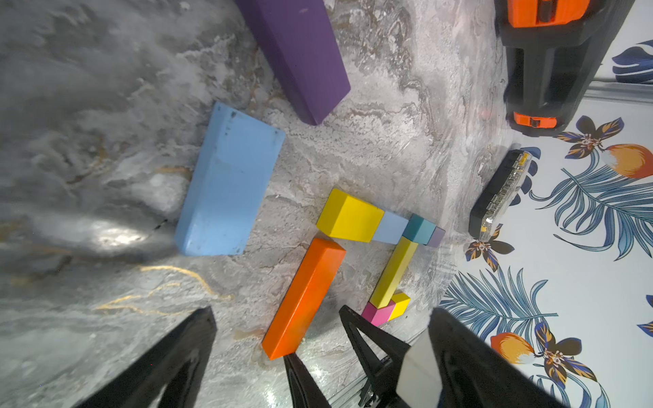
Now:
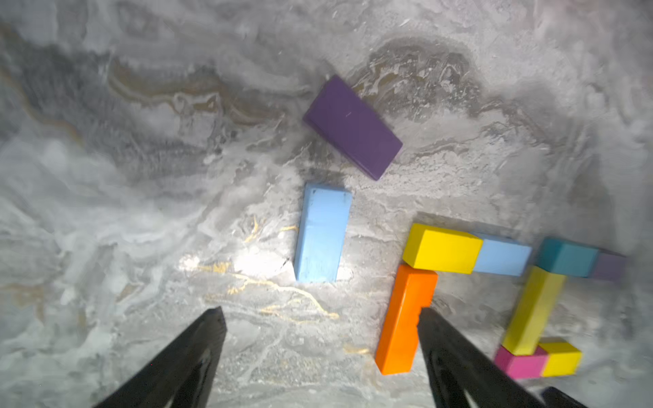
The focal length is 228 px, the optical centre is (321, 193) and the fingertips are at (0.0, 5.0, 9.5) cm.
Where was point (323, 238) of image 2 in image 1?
[238, 190]
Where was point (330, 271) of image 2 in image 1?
[238, 239]
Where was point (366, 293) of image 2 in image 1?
[271, 266]
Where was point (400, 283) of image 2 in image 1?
[312, 254]
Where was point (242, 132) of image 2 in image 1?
out of view
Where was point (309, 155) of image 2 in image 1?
[227, 56]
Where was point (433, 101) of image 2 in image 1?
[378, 55]
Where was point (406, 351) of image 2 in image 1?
[303, 325]
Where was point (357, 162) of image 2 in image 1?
[301, 90]
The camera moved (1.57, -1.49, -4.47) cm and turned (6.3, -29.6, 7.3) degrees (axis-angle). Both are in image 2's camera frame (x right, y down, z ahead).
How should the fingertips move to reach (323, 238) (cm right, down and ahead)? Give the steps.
In image 1: (238, 190)
Lens distortion: small
Corrected for the turn = (238, 190) rotated by (-6.3, 29.6, -7.3) degrees = (361, 218)
Parallax in x = 361 - 323 = 38 px
Pixels from centre = 361 - 321 = 40 px
Depth = (focal length * move right - pixels from centre * move ahead) / parallax = (228 * 1.57 - 40 * (-4.47)) / 38 = (357.96 - (-178.8)) / 38 = 536.76 / 38 = 14.1 cm
Right of the camera ~ 0.1 cm
Down from the camera ~ 2.6 cm
From the fingertips = (right, down, depth) - fingertips = (0.1, 2.6, 14.1) - (0.0, 5.0, 9.5) = (0.1, -2.4, 4.6) cm
Between the fingers? no
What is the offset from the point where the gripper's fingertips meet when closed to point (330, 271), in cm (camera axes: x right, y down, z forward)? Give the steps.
In image 1: (238, 239)
Lens distortion: small
Corrected for the turn = (238, 239) rotated by (-6.3, 29.6, -7.3) degrees = (367, 266)
Parallax in x = 367 - 330 = 37 px
Pixels from centre = 367 - 321 = 46 px
Depth = (focal length * move right - pixels from centre * move ahead) / parallax = (228 * 1.57 - 46 * (-4.47)) / 37 = (357.96 - (-205.62)) / 37 = 563.58 / 37 = 15.2 cm
Right of the camera ~ 0.6 cm
Down from the camera ~ 4.9 cm
From the fingertips = (right, down, depth) - fingertips = (0.6, 4.9, 15.2) - (0.0, 5.0, 9.5) = (0.6, -0.1, 5.7) cm
Between the fingers? no
